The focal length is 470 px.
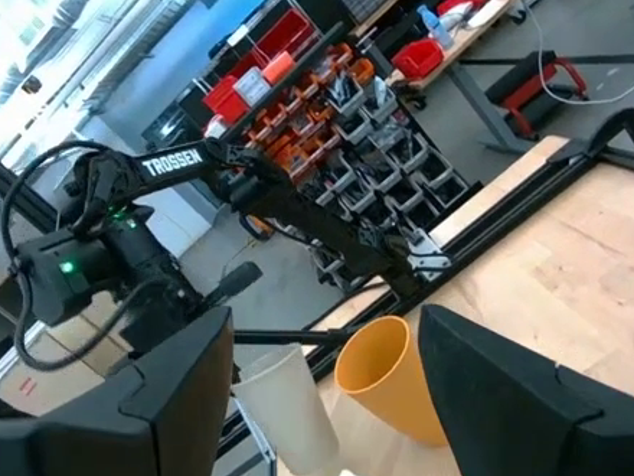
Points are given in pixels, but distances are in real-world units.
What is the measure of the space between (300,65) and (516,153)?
4.306ft

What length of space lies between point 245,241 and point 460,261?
4357 millimetres

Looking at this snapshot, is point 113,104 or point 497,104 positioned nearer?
point 497,104

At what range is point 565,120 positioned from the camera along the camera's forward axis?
2566mm

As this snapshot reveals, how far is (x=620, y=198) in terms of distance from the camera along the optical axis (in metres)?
0.69

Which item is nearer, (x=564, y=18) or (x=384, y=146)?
(x=384, y=146)

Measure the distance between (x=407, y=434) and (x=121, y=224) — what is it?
32.8 cm

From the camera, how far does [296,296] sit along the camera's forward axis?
3.30 metres

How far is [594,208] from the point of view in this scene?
28.20 inches

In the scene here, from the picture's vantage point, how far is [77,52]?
4.17m

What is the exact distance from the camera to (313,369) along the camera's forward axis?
0.89 metres

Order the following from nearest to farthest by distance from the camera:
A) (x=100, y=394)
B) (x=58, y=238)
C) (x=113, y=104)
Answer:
(x=100, y=394) < (x=58, y=238) < (x=113, y=104)

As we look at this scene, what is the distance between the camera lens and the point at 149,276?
1.411 ft

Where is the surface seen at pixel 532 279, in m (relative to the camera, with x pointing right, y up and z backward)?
(0.310, -0.060, -0.699)

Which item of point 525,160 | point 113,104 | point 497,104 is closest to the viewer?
point 525,160

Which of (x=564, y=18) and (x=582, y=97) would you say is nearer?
(x=582, y=97)

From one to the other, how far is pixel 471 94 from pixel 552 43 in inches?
50.28

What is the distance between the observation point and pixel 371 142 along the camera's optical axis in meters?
2.33

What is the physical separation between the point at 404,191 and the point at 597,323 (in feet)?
6.21

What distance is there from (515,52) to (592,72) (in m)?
1.24

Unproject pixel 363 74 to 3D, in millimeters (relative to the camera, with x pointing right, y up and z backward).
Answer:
(219, 785, -2276)

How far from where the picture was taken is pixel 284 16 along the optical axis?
4.34 metres

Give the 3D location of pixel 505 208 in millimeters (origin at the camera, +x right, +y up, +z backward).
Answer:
(327, 51, -844)
